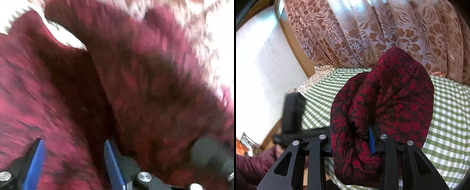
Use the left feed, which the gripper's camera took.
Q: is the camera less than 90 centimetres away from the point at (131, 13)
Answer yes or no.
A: yes
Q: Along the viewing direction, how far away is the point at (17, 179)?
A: around 6.6 centimetres
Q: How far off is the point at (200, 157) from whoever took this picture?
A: around 10.8 centimetres
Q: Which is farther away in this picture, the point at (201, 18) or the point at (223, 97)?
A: the point at (223, 97)
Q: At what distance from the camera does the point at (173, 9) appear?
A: around 50.0 centimetres
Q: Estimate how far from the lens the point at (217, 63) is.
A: around 75.0 centimetres
